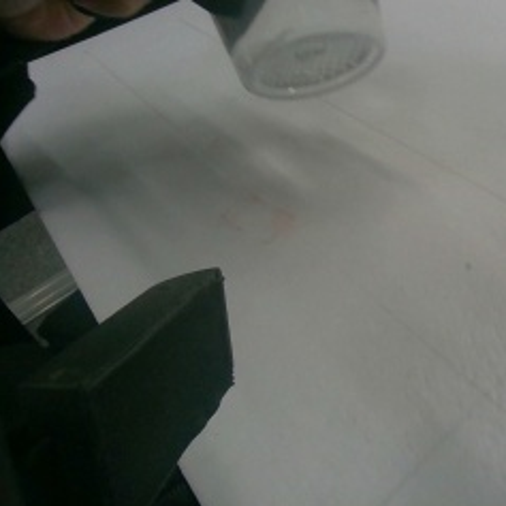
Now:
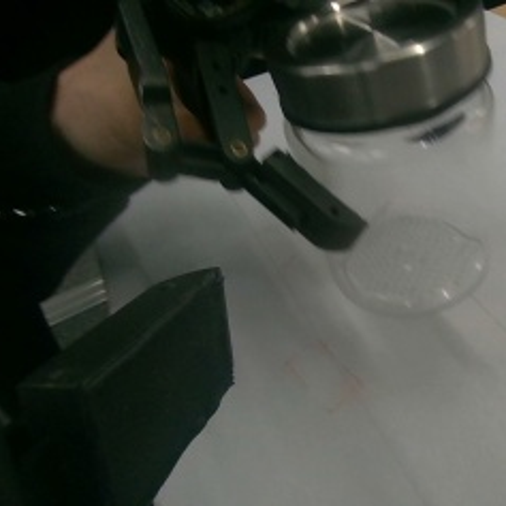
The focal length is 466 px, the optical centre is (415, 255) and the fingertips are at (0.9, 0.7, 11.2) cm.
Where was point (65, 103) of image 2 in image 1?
out of view
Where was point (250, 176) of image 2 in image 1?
out of view
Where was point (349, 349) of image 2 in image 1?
[280, 194]
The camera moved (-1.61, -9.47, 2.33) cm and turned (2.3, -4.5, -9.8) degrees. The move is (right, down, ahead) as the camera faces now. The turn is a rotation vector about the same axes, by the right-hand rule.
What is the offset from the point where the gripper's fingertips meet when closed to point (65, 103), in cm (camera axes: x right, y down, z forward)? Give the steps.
Same point in image 1: out of view, so can't triangulate
Estimated depth: about 20.6 cm
Right of the camera: about -15.7 cm
Down from the camera: about -6.8 cm
From the fingertips = (right, down, depth) - fingertips = (-15.7, -6.8, 20.6) - (0.9, 0.7, 11.2) = (-16.6, -7.5, 9.4) cm
Between the fingers? no
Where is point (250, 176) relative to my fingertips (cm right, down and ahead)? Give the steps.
Same point in image 1: out of view, so can't triangulate
Estimated depth: about 15.7 cm
Right of the camera = (x - centre x) * depth / focal length = (250 - 415) * 15.7 / 466 = -5.6 cm
Down from the camera = (y - centre y) * depth / focal length = (176 - 255) * 15.7 / 466 = -2.7 cm
From the fingertips = (right, down, depth) - fingertips = (-5.6, -2.7, 15.7) - (0.9, 0.7, 11.2) = (-6.5, -3.4, 4.5) cm
Between the fingers? no
